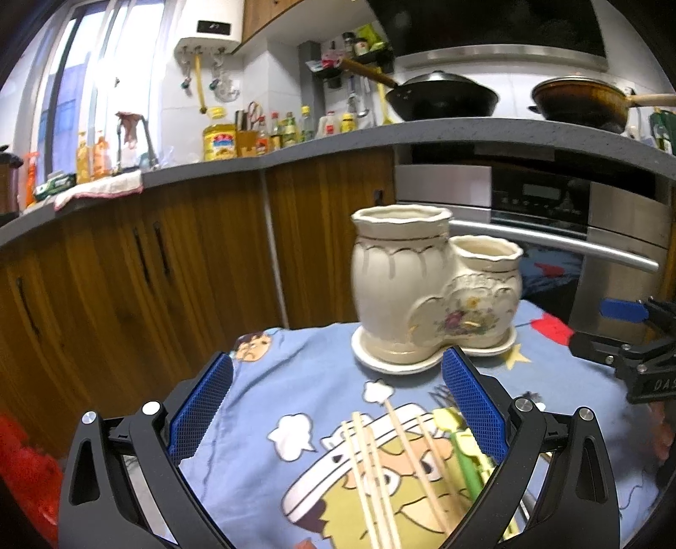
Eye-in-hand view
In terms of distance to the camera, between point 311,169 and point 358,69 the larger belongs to point 311,169.
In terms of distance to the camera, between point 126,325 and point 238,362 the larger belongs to point 126,325.
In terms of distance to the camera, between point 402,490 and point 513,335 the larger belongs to point 513,335.
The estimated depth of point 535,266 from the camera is 432 mm.
